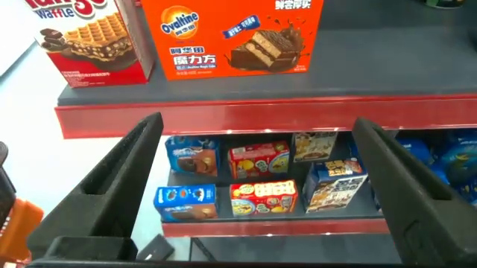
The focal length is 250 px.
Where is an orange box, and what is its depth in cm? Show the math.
Pixel: (232, 37)
Endpoints: (153, 39), (314, 39)
Apparent size = 314 − 153 = 161 px
Physical size ≈ 16.4 cm
Depth = focal length × physical size / apparent size = 250 × 16.4 / 161 = 25.5 cm
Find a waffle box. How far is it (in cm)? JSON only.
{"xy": [90, 36], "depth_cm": 24.0}
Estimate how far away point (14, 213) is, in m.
0.327
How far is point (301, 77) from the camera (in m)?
0.286
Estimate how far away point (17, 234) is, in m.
0.318
